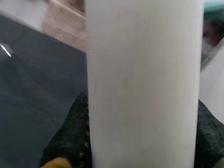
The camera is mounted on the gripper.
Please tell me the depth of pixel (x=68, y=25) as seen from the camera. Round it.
95 cm.
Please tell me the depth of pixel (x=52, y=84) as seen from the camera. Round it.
40 cm.
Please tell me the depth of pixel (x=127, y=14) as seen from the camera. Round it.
5 cm.
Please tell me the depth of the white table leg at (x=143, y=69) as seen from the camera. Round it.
5 cm.
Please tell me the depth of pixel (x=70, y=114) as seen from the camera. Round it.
7 cm.
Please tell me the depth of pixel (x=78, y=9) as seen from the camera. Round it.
94 cm.
